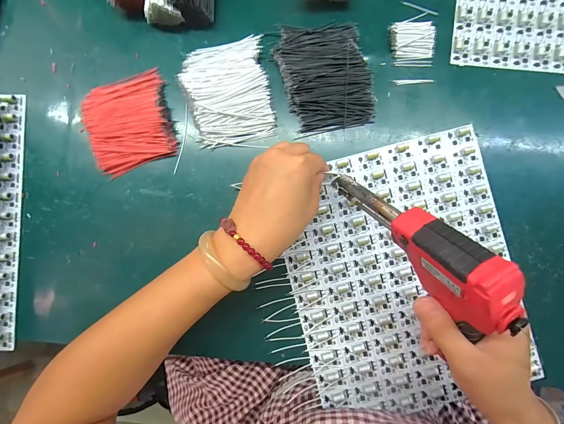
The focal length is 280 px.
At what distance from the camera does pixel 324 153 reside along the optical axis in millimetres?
320

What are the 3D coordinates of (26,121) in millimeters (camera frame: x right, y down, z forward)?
(-299, -105, 338)

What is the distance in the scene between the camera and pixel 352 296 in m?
0.304

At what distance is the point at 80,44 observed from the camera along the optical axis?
1.102ft

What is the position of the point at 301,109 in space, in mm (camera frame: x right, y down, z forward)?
(23, -115, 315)

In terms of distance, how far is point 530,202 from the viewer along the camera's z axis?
0.996 feet

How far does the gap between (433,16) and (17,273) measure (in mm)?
563

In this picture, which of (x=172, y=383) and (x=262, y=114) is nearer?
(x=262, y=114)

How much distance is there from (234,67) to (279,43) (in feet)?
0.195

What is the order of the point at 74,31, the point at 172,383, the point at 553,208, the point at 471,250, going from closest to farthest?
the point at 471,250, the point at 553,208, the point at 74,31, the point at 172,383

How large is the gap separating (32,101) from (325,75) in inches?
13.44

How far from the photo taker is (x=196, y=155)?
32.7 centimetres

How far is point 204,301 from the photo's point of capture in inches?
9.12

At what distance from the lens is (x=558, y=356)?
28.9 centimetres

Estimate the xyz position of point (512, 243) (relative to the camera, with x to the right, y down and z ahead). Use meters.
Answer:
(0.260, 0.035, 0.301)

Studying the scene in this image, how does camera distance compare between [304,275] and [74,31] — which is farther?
[74,31]

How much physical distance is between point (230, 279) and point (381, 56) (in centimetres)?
29.8

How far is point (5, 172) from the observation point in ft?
1.071

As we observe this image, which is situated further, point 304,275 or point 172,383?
point 172,383

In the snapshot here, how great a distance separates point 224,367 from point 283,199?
11.71 inches

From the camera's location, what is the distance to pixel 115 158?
322 mm

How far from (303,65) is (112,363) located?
1.107 ft

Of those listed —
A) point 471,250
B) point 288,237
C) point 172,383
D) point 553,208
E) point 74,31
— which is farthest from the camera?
point 172,383
